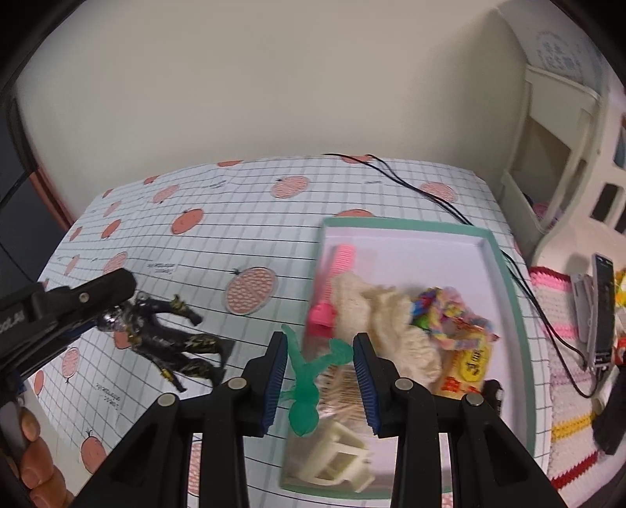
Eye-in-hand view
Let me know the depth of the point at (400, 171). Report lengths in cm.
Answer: 39.2 centimetres.
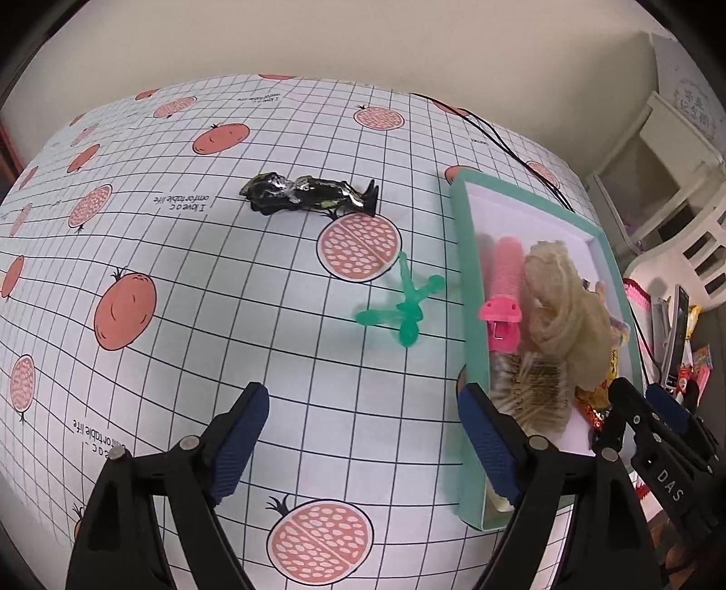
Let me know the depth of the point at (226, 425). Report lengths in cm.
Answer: 7.3 centimetres.
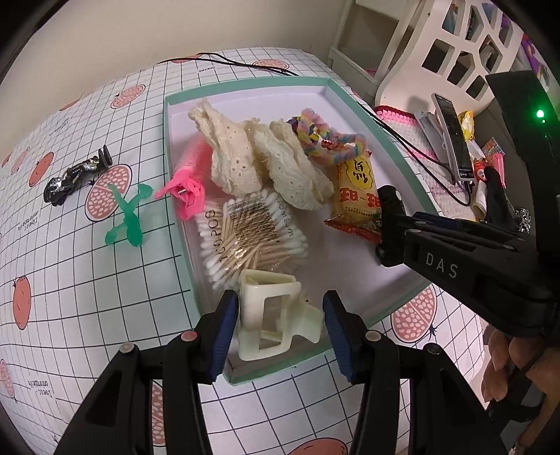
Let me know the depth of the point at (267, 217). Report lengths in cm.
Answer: 14.1 centimetres.
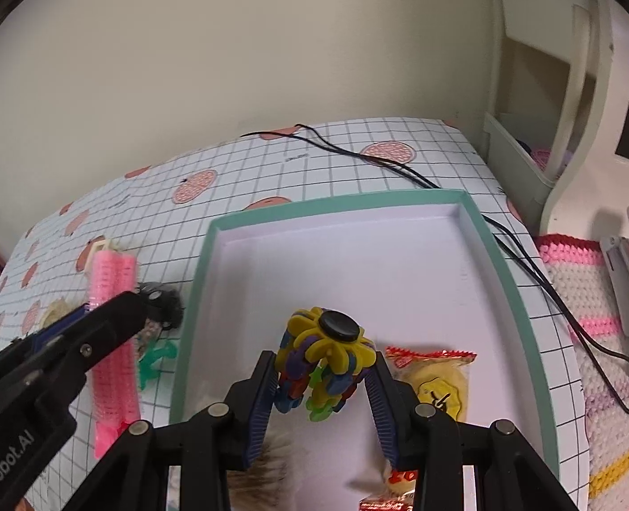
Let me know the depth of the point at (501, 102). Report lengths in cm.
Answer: 33.7 centimetres.
